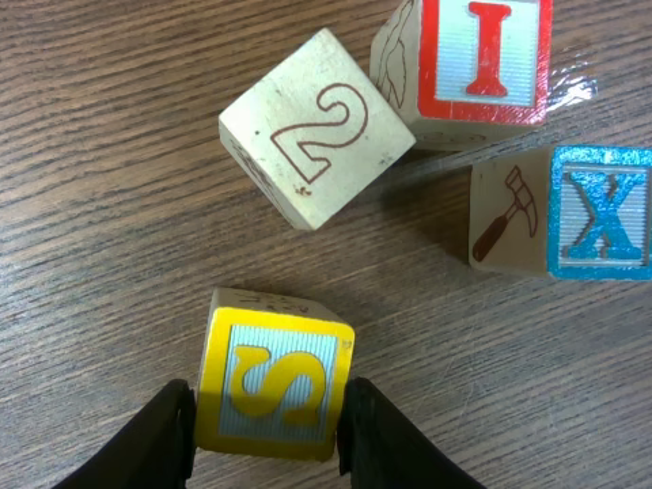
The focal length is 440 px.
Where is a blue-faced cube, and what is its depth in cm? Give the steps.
Pixel: (568, 201)
Edge pixels: (566, 277), (572, 145)
Size in pixels = √((572 - 566)² + (277 - 145)²) = 132 px
True size ≈ 2.9 cm
Distance = focal length × true size / size in pixels = 440 × 2.9 / 132 = 9.7 cm
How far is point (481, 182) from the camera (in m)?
0.119
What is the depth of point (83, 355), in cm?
11.4
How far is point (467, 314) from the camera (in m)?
0.126
